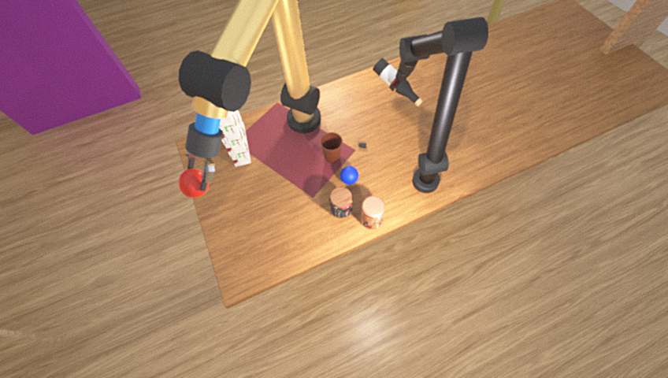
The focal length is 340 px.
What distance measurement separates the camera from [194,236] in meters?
2.035

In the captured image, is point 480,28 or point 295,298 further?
point 295,298

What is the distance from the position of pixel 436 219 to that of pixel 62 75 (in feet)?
8.293

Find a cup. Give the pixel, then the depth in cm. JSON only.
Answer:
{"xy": [332, 143], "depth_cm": 128.5}

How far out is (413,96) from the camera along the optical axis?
1.332m

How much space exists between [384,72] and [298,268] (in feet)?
2.636

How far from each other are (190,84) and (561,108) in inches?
54.59

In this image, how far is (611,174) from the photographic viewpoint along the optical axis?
2133mm

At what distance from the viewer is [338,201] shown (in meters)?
1.111

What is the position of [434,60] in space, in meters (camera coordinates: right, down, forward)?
(0.450, -0.576, 1.539)

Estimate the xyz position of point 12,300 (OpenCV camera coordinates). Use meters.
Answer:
(-1.768, 0.614, 1.893)

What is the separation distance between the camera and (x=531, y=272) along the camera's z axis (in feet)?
6.117

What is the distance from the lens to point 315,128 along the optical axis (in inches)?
53.75

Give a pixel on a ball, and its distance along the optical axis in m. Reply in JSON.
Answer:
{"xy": [349, 175], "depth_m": 1.196}

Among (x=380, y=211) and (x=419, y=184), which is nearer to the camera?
(x=380, y=211)

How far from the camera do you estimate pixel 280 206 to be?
3.990 ft

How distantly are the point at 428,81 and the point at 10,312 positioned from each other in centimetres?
246.6

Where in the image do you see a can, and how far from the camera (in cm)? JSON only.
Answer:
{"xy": [372, 212], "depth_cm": 107.3}

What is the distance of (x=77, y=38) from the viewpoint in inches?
81.97

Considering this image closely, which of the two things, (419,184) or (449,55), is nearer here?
(449,55)

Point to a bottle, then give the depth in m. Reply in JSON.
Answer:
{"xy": [390, 76], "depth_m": 1.326}
